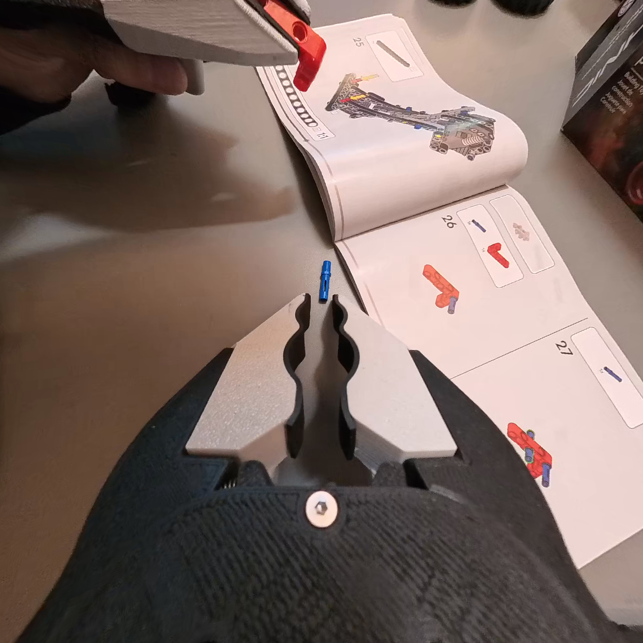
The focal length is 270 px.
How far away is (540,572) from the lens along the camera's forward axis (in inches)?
1.73

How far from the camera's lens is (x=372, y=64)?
20.9 cm

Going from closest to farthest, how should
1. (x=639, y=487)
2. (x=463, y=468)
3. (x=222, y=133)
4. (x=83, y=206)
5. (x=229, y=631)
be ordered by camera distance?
(x=229, y=631) → (x=463, y=468) → (x=639, y=487) → (x=83, y=206) → (x=222, y=133)

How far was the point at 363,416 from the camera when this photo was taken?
0.234 ft

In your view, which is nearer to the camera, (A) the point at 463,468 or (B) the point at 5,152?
(A) the point at 463,468

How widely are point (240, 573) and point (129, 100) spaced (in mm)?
267

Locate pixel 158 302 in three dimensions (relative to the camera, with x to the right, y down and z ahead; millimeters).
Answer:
(-91, -11, 151)

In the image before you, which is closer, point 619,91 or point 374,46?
point 619,91

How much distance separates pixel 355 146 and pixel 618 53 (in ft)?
0.600

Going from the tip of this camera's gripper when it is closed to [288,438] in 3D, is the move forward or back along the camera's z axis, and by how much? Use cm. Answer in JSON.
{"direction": "back", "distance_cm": 8.1}

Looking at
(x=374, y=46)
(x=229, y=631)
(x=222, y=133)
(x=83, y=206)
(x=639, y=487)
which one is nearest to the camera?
(x=229, y=631)

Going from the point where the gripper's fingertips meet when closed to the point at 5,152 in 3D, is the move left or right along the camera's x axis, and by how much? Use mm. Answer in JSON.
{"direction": "left", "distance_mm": 202}

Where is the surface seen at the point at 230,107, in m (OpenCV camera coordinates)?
(-0.065, -0.152, 0.192)

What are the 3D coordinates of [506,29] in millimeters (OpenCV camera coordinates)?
(157, -248, 229)

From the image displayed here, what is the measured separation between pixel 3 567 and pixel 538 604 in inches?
7.69

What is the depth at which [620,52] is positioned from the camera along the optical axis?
169mm

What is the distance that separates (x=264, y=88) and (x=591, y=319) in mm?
267

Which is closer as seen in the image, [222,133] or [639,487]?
[639,487]

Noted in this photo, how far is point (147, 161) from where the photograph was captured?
17.6 cm

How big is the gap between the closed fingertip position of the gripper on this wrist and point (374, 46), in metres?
0.219

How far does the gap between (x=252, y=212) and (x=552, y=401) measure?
204 millimetres

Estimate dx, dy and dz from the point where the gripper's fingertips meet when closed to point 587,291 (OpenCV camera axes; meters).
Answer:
(0.163, -0.004, 0.012)

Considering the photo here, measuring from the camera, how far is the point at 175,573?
0.138 feet

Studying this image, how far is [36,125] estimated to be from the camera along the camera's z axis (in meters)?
0.179

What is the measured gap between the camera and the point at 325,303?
0.512 feet

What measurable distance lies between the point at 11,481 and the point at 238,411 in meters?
0.141

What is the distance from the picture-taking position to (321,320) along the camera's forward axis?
0.153 metres
